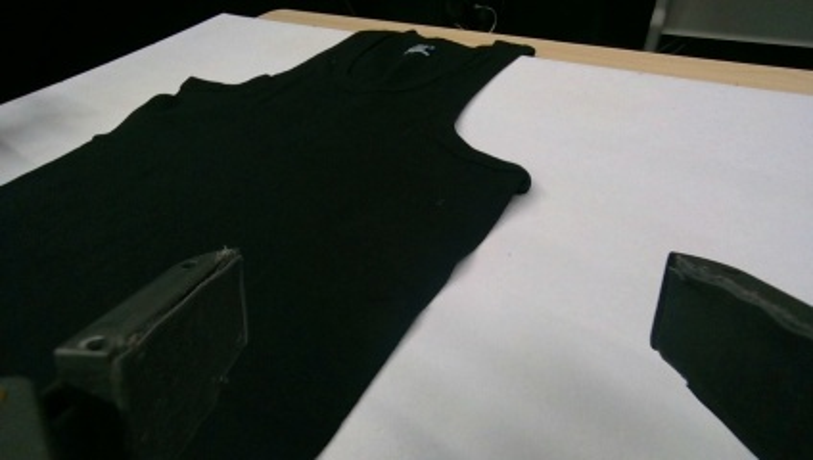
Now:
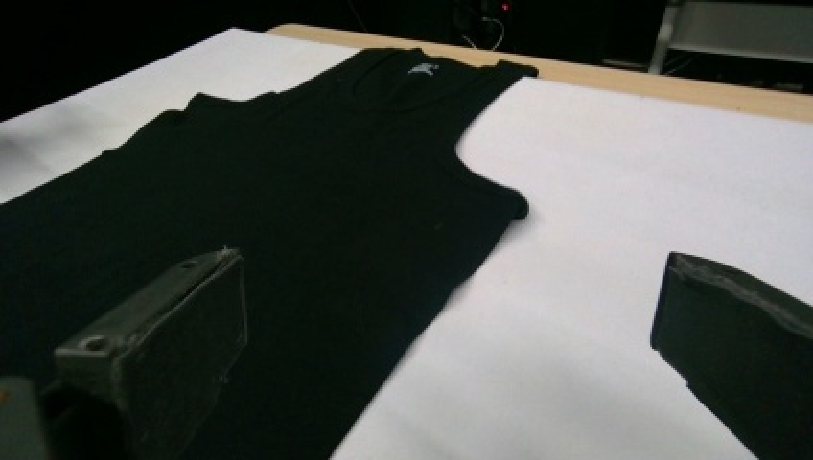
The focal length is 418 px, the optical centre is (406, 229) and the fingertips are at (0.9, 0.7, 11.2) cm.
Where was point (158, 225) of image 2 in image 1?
[153, 207]
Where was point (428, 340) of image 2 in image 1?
[431, 316]
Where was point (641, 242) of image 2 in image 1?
[643, 218]
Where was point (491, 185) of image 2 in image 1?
[492, 161]
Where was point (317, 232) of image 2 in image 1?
[316, 211]
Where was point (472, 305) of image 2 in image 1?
[476, 279]
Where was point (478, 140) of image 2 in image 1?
[477, 118]
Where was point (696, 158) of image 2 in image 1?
[696, 131]
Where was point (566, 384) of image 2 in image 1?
[565, 375]
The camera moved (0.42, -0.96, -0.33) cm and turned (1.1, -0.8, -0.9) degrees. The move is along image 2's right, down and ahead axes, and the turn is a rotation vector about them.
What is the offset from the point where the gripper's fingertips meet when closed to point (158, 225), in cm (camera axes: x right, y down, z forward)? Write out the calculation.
Match in image 1: (153, 207)
Lens distortion: small
With the camera's turn undone = (153, 207) rotated by (-1.1, 0.8, 0.9) degrees = (161, 211)
Disparity in y = 211 - 225 = -14 px
Pixels from centre = 211 - 229 = -18 px
Depth = (focal length * move down - pixels from centre * move ahead) / disparity = (418 * (-0.96) - (-18) * (-0.33)) / (-14) = (-401.28 - 5.94) / (-14) = -407.22 / (-14) = 29.1 cm
Right of the camera = (x - centre x) * depth / focal length = (158 - 406) * 29.1 / 418 = -17.3 cm
Down from the camera = (y - centre y) * depth / focal length = (225 - 229) * 29.1 / 418 = -0.3 cm
Offset = (right, down, depth) - fingertips = (-17.3, -0.3, 29.1) - (0.9, 0.7, 11.2) = (-18.2, -1.0, 17.9) cm
Between the fingers? no
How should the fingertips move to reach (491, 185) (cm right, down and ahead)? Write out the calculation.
Match in image 1: (492, 161)
Lens distortion: small
With the camera's turn undone = (492, 161) rotated by (-1.1, 0.8, 0.9) degrees = (499, 170)
Disparity in y = 170 - 185 = -15 px
Pixels from centre = 170 - 229 = -59 px
Depth = (focal length * move down - pixels from centre * move ahead) / disparity = (418 * (-0.96) - (-59) * (-0.33)) / (-15) = (-401.28 - 19.47) / (-15) = -420.75 / (-15) = 28.1 cm
Right of the camera = (x - centre x) * depth / focal length = (491 - 406) * 28.1 / 418 = 5.7 cm
Down from the camera = (y - centre y) * depth / focal length = (185 - 229) * 28.1 / 418 = -3.0 cm
Offset = (right, down, depth) - fingertips = (5.7, -3.0, 28.1) - (0.9, 0.7, 11.2) = (4.8, -3.7, 16.9) cm
Between the fingers? no
